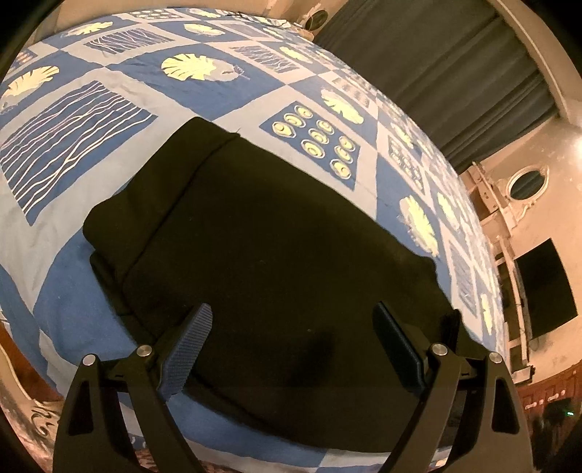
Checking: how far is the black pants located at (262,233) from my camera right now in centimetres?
15.0
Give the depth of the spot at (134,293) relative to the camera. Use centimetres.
10.2
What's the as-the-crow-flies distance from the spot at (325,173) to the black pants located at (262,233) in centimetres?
16.0
